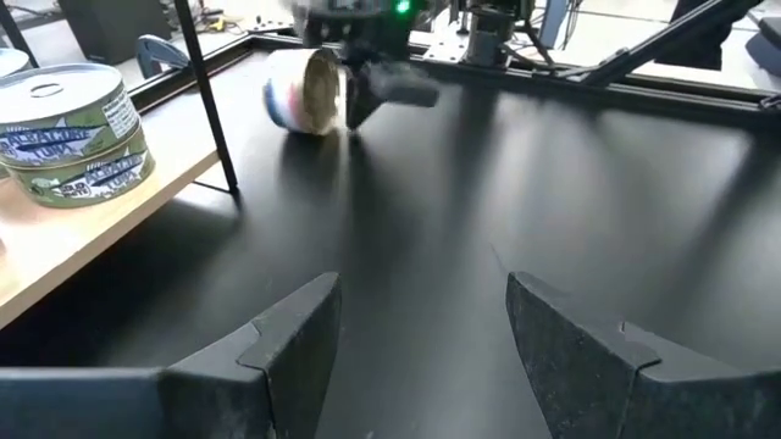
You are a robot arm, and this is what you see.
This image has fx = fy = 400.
### Robot, how far forward along the approach axis is the tin located at <302, 68> from your fingertips, in centimetres? Leave out the unit.
30.2

### After going 6 cm forward, am I still short of the silver-topped can located at <68, 115>?
yes

### How far left or right of the fingertips is the silver-topped can located at <68, 115>, in centimetres? Leave out the unit. Count right as positive.
-20.3

